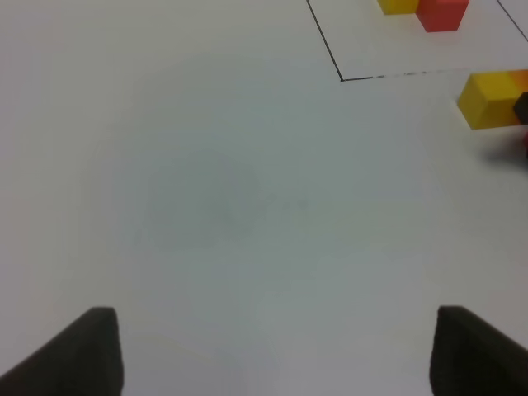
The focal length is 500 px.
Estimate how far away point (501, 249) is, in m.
0.421
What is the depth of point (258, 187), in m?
0.452
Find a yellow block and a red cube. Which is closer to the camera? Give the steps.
Yellow block: pixel (488, 98), depth ≈ 47.8 cm
Red cube: pixel (439, 16), depth ≈ 59.2 cm
Depths: 47.8 < 59.2
Closer to the camera: yellow block
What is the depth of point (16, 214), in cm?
42.6
